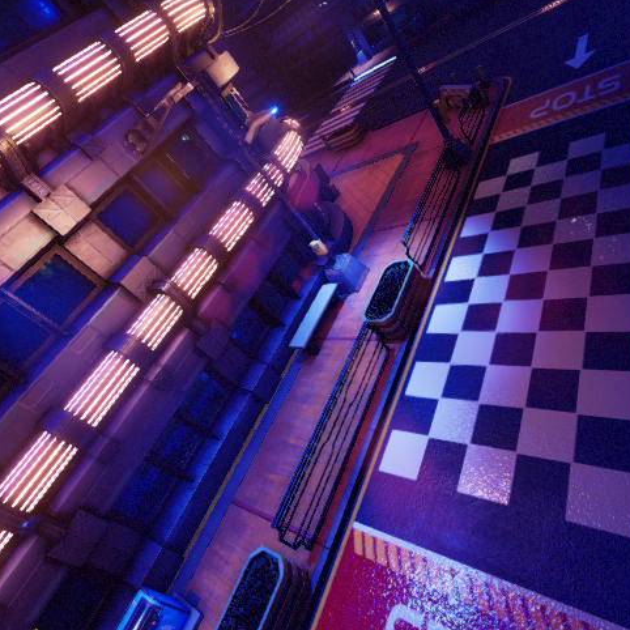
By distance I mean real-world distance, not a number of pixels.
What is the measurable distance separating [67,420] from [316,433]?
4.85m

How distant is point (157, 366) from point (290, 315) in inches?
183

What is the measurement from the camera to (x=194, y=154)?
478 inches

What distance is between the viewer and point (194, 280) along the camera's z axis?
10393 millimetres

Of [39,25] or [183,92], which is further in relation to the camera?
[39,25]

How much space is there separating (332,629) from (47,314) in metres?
8.55

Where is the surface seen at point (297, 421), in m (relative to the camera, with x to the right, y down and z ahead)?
(-0.45, 2.79, 11.54)

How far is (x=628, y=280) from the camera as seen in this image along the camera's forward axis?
8427 millimetres

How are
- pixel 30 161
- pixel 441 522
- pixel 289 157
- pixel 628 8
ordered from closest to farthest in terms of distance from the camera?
1. pixel 441 522
2. pixel 30 161
3. pixel 289 157
4. pixel 628 8

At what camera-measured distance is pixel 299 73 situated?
41.7m

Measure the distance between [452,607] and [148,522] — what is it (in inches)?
296

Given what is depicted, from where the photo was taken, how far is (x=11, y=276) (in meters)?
8.58

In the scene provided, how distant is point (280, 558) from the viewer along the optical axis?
822cm

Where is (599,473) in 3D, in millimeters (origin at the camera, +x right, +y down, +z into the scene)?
(4566, 2517, 6789)

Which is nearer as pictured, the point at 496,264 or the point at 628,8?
the point at 496,264

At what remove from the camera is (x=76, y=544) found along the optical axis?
30.5 feet

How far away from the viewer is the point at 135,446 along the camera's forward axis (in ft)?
33.6

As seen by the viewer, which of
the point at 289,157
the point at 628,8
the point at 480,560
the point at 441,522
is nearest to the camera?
the point at 480,560

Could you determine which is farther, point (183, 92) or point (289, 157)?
point (289, 157)

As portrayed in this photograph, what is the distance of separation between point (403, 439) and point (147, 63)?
35.4ft

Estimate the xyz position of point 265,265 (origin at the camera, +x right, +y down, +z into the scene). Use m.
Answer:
(-1.51, -1.57, 13.00)

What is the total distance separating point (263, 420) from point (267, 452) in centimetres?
113

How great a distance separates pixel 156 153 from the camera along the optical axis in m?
11.1
